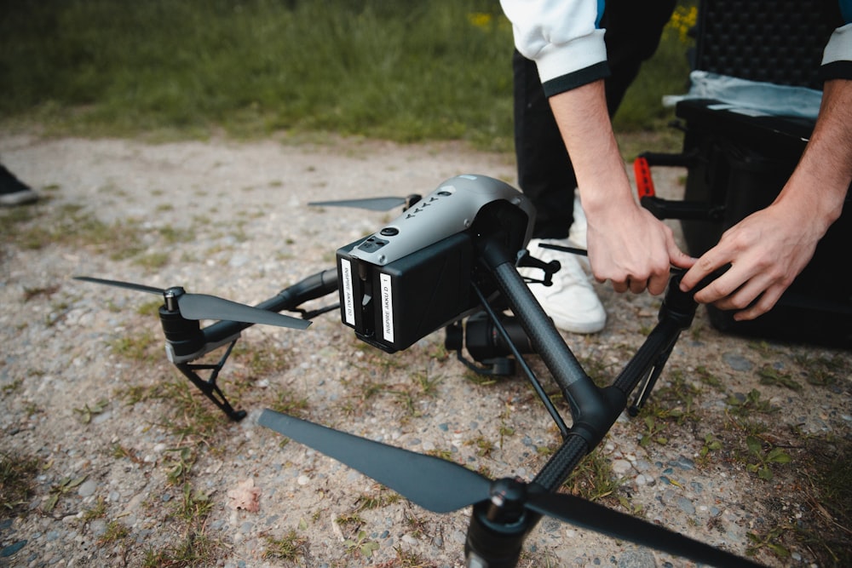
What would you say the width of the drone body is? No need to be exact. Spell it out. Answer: fourteen centimetres
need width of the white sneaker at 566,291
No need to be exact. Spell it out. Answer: nine centimetres
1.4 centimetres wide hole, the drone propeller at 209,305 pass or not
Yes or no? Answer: no
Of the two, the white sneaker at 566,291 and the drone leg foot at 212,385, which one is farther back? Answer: the white sneaker
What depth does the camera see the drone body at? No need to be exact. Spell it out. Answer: eighty-four centimetres
